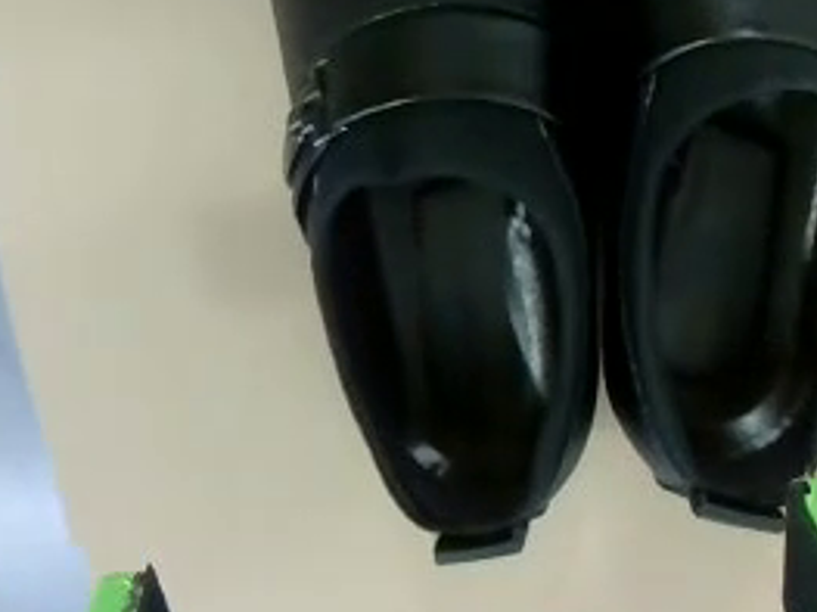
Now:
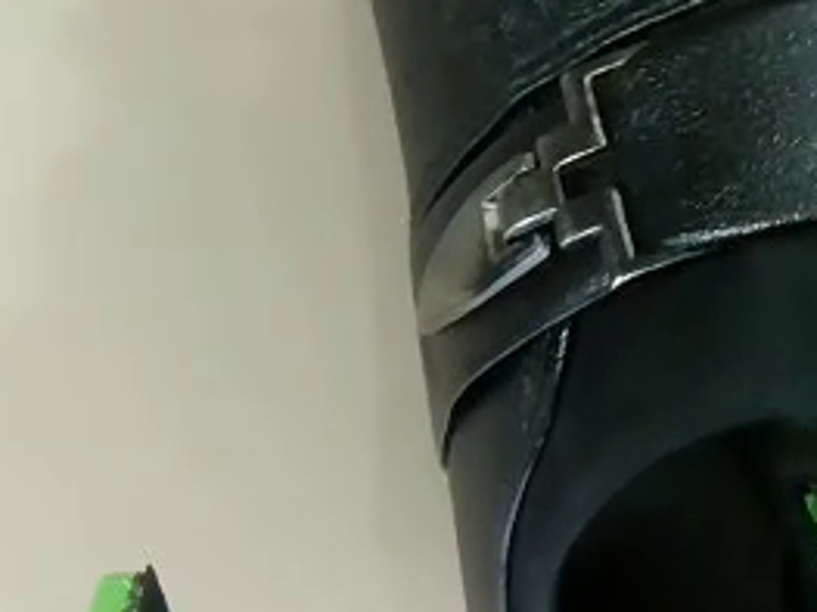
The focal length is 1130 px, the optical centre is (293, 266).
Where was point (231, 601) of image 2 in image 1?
[259, 384]
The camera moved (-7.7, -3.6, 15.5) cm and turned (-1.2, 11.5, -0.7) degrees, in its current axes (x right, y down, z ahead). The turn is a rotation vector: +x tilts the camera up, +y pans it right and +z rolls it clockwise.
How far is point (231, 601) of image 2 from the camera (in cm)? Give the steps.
Match in image 1: (259, 384)
Lens distortion: too large to triangulate
Depth ≈ 22.2 cm
